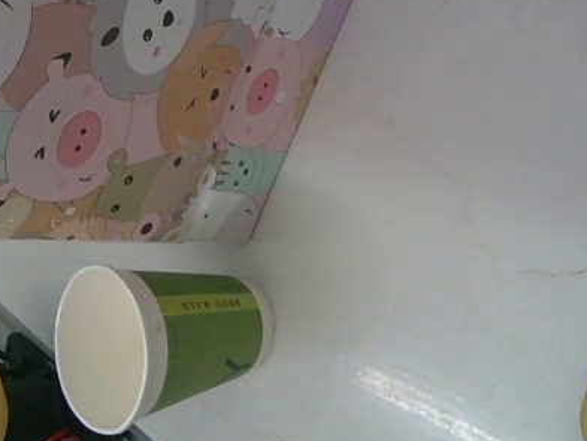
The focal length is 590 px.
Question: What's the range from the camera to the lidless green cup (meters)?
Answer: Maybe 0.286 m.

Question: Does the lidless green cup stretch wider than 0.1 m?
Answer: No

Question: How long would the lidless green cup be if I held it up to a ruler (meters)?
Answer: Roughly 0.122 m.

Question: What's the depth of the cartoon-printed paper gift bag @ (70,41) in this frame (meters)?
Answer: That's 0.233 m.

